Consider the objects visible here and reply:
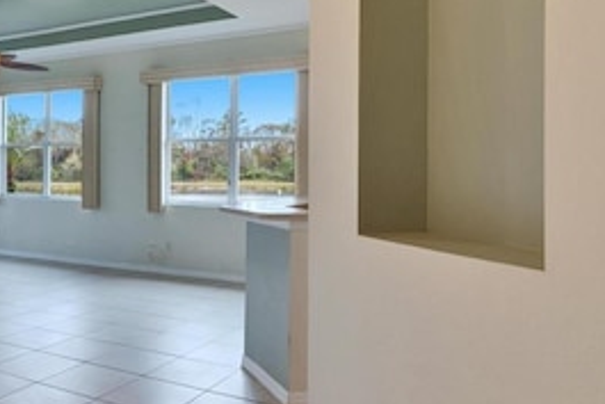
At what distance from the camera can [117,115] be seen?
690 centimetres

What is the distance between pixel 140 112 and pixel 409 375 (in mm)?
5868

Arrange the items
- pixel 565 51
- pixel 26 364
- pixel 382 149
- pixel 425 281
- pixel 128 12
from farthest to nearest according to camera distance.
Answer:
pixel 128 12, pixel 26 364, pixel 382 149, pixel 425 281, pixel 565 51

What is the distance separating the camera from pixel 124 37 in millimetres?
6329

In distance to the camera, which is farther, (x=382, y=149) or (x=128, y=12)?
(x=128, y=12)

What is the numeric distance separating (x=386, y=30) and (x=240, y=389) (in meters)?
2.22

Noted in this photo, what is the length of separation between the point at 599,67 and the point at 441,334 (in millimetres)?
648

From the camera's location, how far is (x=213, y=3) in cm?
518

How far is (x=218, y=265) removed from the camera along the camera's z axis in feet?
21.6

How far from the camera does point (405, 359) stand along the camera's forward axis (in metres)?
1.57

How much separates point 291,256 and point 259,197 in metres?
3.57

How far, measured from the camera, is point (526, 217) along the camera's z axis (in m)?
1.54

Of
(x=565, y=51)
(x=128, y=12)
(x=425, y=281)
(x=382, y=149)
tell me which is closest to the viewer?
(x=565, y=51)

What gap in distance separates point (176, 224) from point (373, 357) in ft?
17.4

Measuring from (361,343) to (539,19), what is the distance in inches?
37.0

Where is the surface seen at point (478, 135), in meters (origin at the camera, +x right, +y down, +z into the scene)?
(0.43, -0.18, 1.70)

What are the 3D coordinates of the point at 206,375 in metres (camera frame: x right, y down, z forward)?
(-0.59, 1.01, 3.48)

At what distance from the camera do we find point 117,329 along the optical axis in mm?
4358

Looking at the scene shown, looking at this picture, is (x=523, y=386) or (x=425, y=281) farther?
(x=425, y=281)

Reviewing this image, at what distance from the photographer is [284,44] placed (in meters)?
6.22

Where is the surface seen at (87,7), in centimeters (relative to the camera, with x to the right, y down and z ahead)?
(-217, -195, 562)

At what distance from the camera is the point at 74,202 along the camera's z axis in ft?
24.0

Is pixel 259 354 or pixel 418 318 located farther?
pixel 259 354
